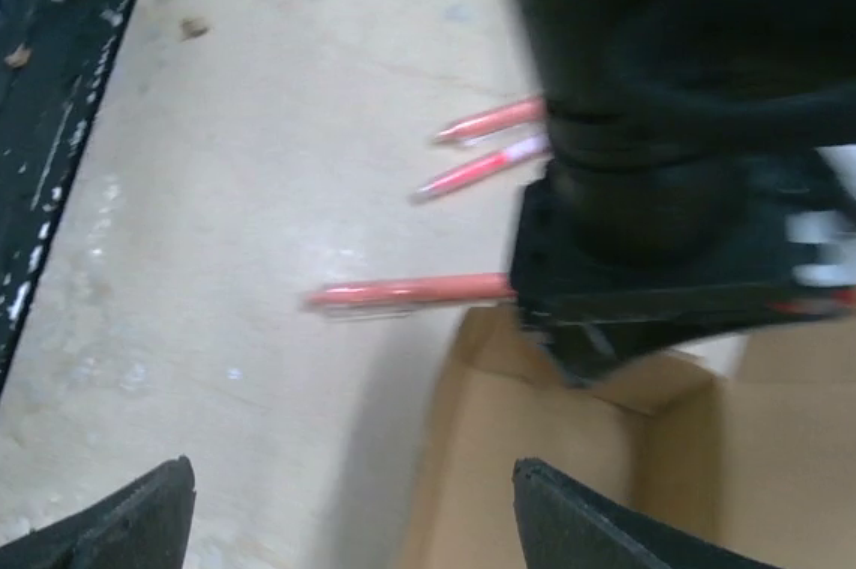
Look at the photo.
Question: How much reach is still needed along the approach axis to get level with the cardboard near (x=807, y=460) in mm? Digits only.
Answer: 64

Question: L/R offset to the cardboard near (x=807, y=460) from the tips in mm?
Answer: 172 to the right

